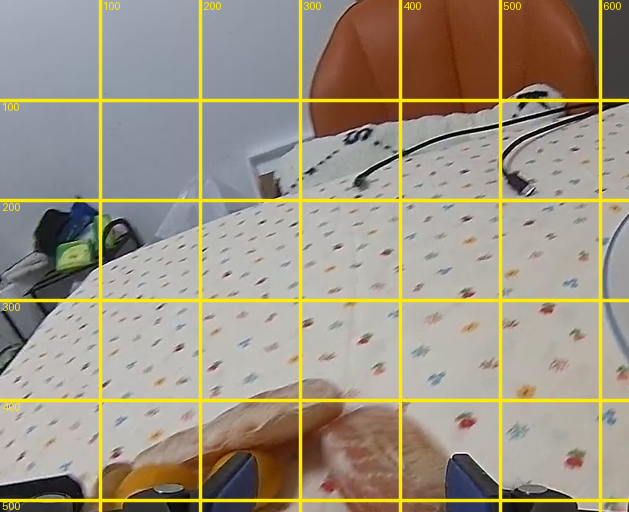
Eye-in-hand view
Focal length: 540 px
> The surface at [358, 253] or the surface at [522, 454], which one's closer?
surface at [522, 454]
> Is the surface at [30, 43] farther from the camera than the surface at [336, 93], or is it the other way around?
surface at [30, 43]
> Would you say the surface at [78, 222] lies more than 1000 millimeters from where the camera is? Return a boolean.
true
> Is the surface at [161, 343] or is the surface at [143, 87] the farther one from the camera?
surface at [143, 87]
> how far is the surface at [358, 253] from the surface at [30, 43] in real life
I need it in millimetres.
1831
